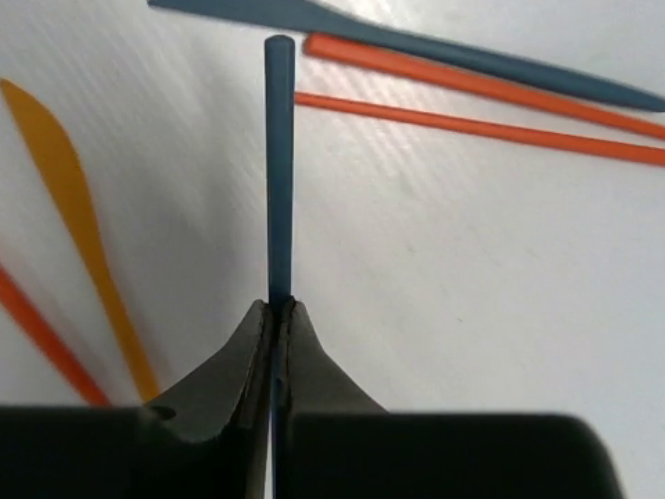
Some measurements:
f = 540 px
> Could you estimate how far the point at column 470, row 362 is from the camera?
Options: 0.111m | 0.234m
0.234m
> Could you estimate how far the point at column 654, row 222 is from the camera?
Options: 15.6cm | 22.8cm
22.8cm
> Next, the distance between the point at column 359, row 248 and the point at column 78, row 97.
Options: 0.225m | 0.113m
0.113m
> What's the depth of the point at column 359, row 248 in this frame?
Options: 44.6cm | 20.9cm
20.9cm
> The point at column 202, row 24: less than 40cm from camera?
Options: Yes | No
Yes
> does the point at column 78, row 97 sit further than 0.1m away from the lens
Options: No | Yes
Yes
